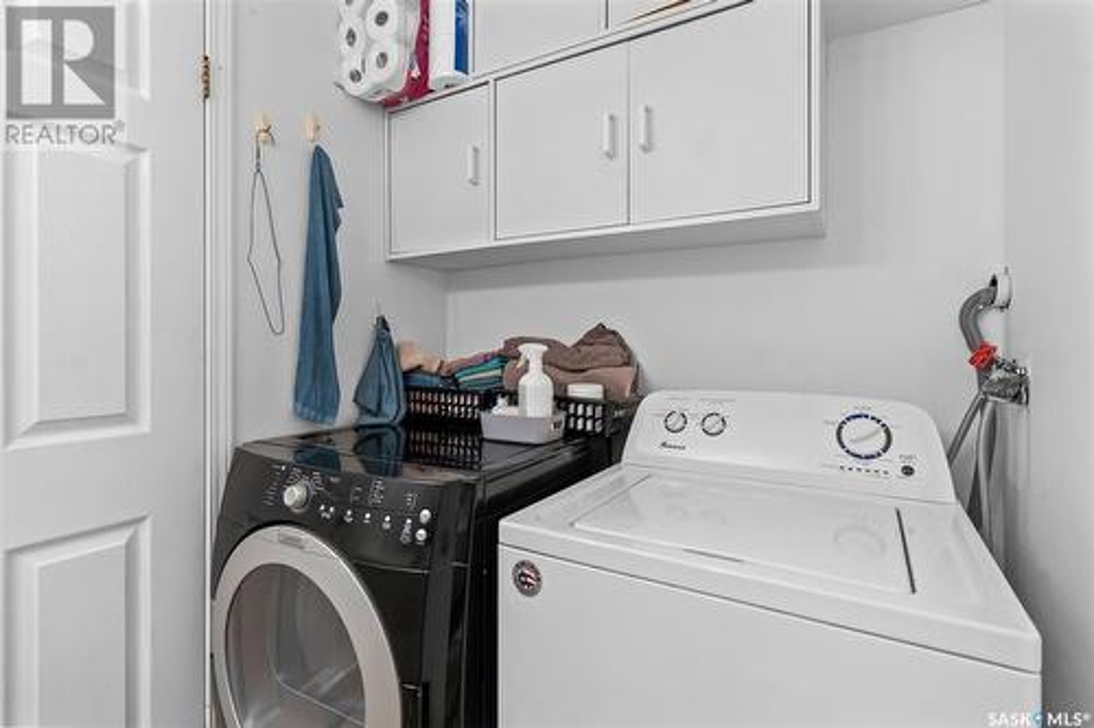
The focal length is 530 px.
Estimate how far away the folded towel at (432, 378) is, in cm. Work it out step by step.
Opposite edges: (403, 378), (455, 380)
Physical span ≈ 18.2 cm
Span in the image = √((455 - 403)² + (380 - 378)²) = 52 px
Distance = focal length × physical span / span in the image = 530 × 18.2 / 52 = 185.5 cm
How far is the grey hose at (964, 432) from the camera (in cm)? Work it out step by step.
Opposite edges: (983, 392), (947, 461)
Physical span ≈ 18.2 cm
Span in the image = √((983 - 947)² + (461 - 392)²) = 78 px
Distance = focal length × physical span / span in the image = 530 × 18.2 / 78 = 123.7 cm
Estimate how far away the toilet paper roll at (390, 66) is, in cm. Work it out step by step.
Opposite edges: (387, 44), (387, 95)
Physical span ≈ 15.6 cm
Span in the image = 95 - 44 = 51 px
Distance = focal length × physical span / span in the image = 530 × 15.6 / 51 = 162.1 cm
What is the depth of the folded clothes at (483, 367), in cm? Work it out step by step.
Opposite edges: (455, 378), (507, 359)
Physical span ≈ 18.9 cm
Span in the image = √((507 - 455)² + (378 - 359)²) = 55 px
Distance = focal length × physical span / span in the image = 530 × 18.9 / 55 = 182.1 cm
